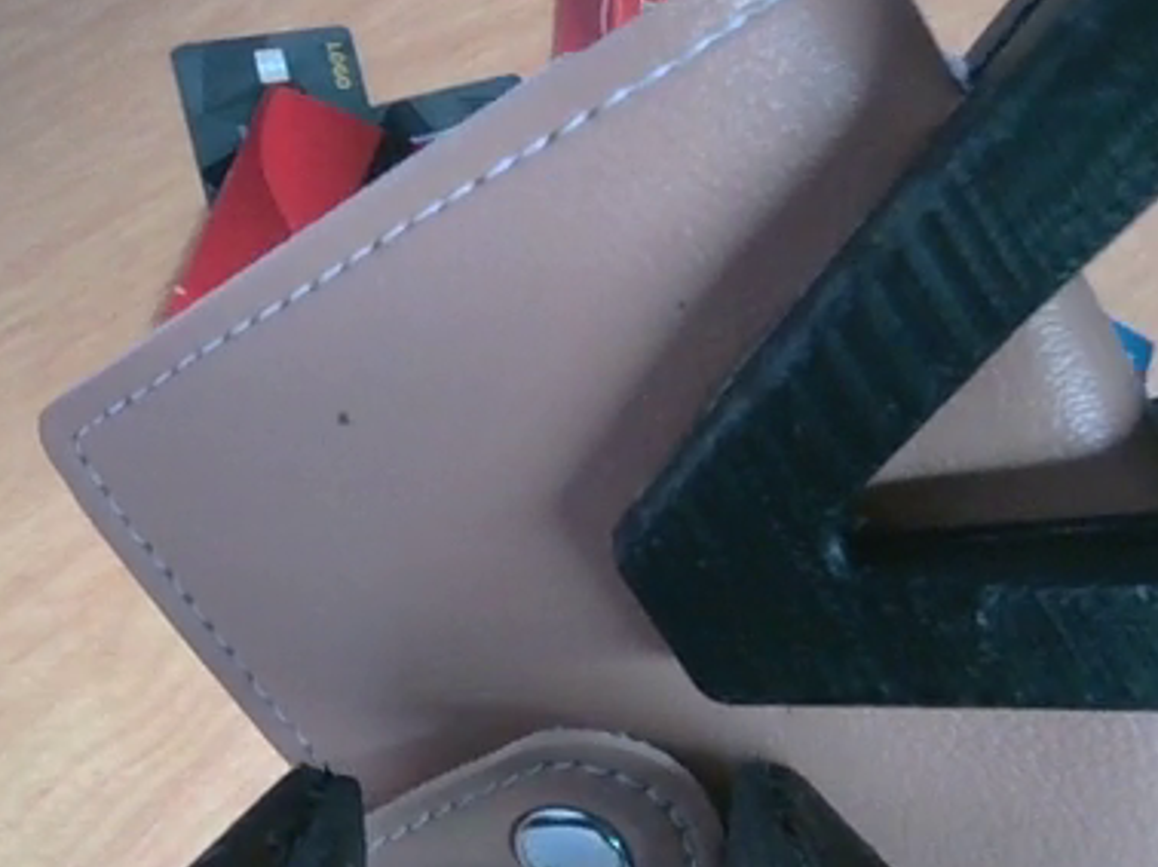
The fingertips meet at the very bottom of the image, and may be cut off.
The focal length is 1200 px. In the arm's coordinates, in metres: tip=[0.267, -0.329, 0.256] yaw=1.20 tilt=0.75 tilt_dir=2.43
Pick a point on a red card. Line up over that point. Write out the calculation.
Red card: pixel (271, 191)
Spot straight below the gripper: (543, 835)
Gap right in the image ≈ -0.013 m
Gap up in the image ≈ 0.157 m
Image right, in the arm's axes = (cos(yaw), sin(yaw)) = (cos(1.20), sin(1.20)) = (0.362, 0.932)
Image up, in the arm's axes = (-sin(yaw), cos(yaw)) = (-0.932, 0.362)
Move = gap right · image right + gap up · image up = -0.013 · (0.362, 0.932) + 0.157 · (-0.932, 0.362) = (-0.151, 0.045) m
Goal = tip + move = (0.267, -0.329) + (-0.151, 0.045) = (0.116, -0.284) m
Distance to move = √((-0.151)² + 0.045²) = 0.158 m
Lined up before moving (within 0.02 m)? 0.158 ≥ 0.02, so no
